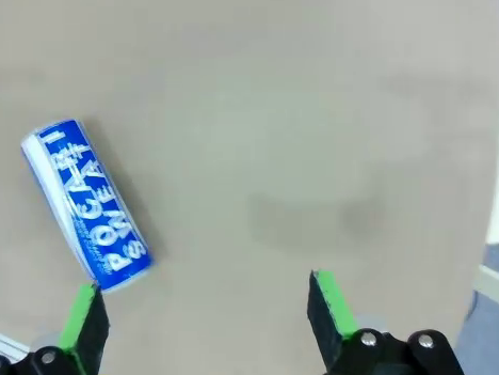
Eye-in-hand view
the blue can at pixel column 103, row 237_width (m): 0.05
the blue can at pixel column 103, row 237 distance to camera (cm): 27
